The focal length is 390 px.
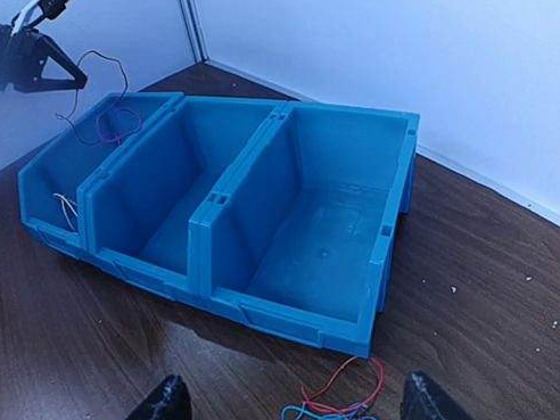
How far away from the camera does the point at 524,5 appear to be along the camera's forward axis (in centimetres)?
30.7

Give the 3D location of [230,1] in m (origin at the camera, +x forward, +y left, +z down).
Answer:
(0.718, 0.105, -0.431)

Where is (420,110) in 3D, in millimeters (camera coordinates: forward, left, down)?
(513, -200, -140)

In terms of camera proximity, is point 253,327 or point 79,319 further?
point 79,319

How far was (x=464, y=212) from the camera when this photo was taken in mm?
424

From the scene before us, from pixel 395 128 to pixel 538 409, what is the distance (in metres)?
0.315

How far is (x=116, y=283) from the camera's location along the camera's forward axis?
424 mm

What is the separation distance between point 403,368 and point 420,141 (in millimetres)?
354

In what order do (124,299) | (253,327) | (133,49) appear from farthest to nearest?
1. (133,49)
2. (124,299)
3. (253,327)

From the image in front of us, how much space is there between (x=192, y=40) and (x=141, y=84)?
172 mm

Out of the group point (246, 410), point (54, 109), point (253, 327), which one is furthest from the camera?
point (54, 109)

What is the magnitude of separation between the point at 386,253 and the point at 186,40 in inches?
33.17

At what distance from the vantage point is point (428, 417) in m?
0.074

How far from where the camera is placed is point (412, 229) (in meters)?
0.420

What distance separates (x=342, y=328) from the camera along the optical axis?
0.290 m

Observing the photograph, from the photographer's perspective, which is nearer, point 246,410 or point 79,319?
point 246,410

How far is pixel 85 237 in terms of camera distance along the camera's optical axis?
0.382 meters

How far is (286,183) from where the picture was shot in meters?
0.445

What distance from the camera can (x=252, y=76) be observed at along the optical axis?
2.641 ft

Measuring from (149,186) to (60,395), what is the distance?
0.264 metres

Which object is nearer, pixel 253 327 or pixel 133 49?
pixel 253 327

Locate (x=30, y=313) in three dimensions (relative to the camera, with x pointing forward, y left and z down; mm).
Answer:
(404, 313, 133)

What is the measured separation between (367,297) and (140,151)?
304mm
